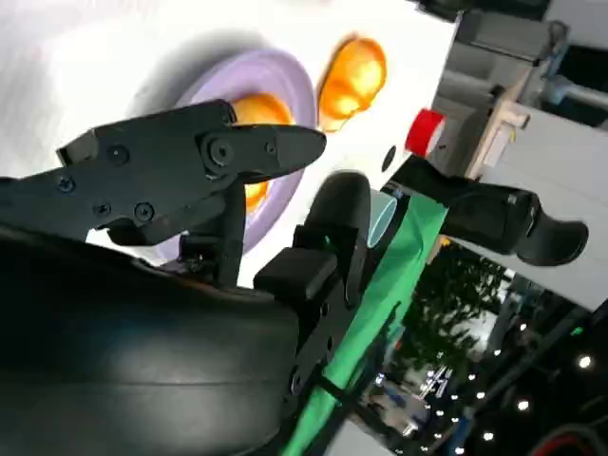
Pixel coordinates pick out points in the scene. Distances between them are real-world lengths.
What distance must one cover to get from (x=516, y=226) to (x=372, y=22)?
118.1 centimetres

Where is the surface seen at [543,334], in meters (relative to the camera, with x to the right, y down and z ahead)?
(2.843, 1.236, 4.379)

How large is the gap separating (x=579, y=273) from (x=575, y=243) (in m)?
1.170

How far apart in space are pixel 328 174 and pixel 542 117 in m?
2.110

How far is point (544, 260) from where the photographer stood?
1.365 m

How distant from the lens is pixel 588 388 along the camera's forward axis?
4.115m

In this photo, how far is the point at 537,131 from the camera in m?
2.111

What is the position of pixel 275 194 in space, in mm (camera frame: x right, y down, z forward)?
(-30, -38, 391)

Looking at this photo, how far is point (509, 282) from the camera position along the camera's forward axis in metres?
4.396

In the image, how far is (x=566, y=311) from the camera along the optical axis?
4.272 meters

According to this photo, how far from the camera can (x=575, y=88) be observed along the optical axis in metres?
2.152

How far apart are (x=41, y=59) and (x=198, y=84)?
0.081 metres

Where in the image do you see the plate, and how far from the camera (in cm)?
[271, 80], 31.4 cm

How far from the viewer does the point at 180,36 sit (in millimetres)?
224

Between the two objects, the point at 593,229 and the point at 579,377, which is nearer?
the point at 593,229

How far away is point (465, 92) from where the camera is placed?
2.112m

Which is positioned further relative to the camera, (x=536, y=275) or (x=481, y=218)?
(x=536, y=275)

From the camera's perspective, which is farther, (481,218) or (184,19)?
(481,218)
